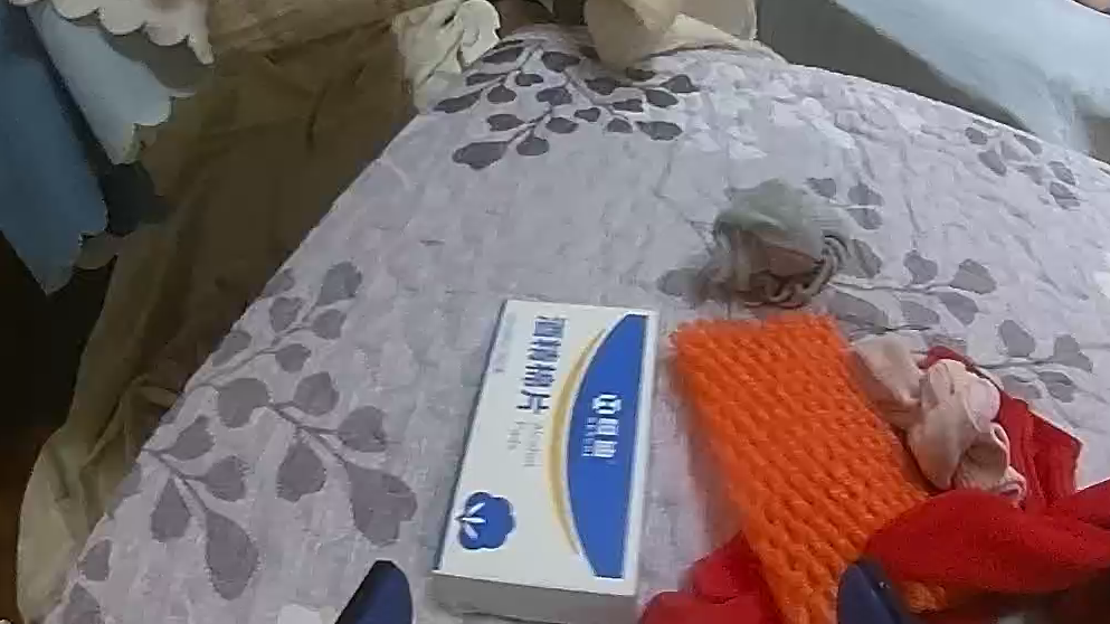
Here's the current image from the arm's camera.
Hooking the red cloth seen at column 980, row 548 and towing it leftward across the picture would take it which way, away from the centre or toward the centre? toward the centre
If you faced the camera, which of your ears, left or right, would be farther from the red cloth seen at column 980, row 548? right
